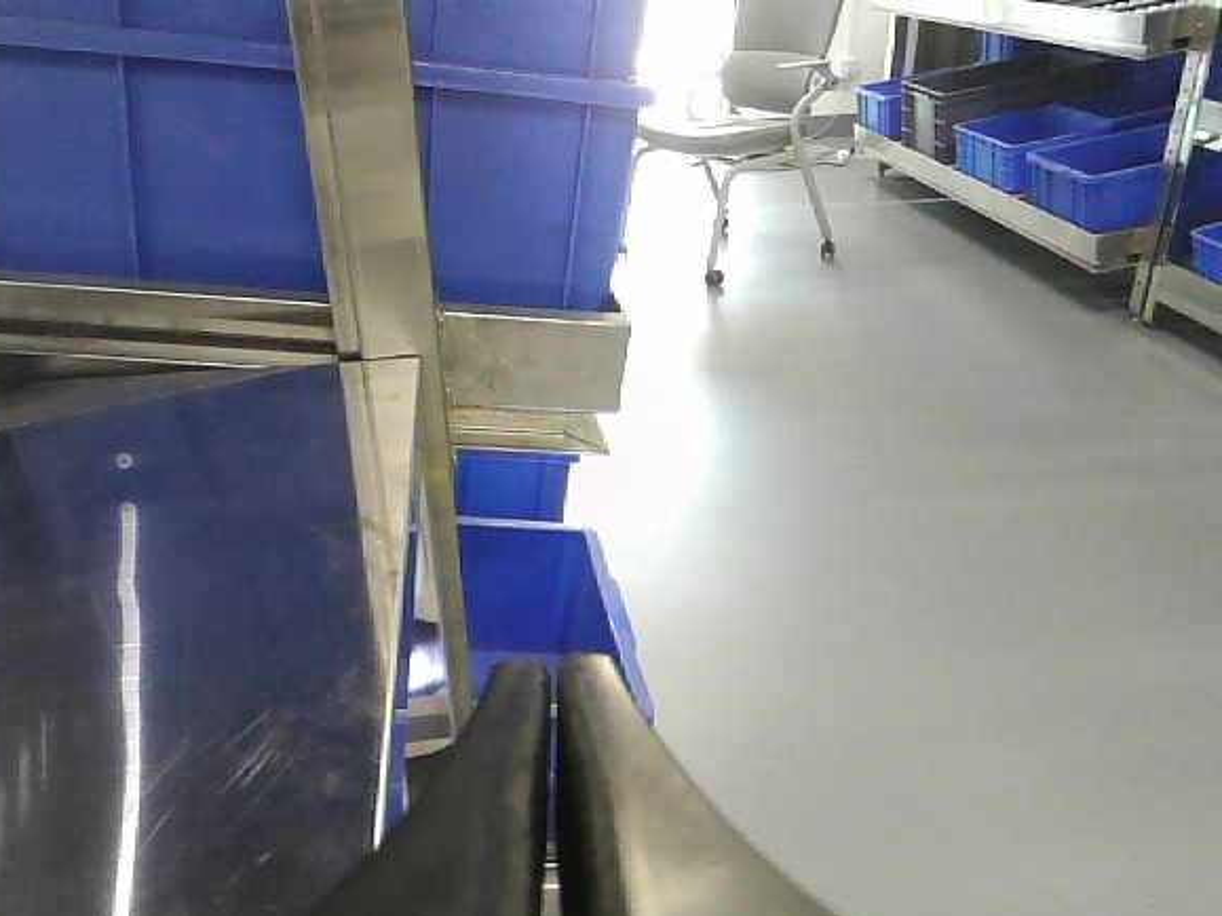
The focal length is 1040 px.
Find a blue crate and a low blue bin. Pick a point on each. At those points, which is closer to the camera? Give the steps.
Blue crate: pixel (1041, 121), depth ≈ 356.9 cm
Low blue bin: pixel (1102, 184), depth ≈ 284.5 cm
Depths: 284.5 < 356.9
Closer to the camera: low blue bin
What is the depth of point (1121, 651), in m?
1.640
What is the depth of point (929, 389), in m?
2.573
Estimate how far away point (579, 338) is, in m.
0.735
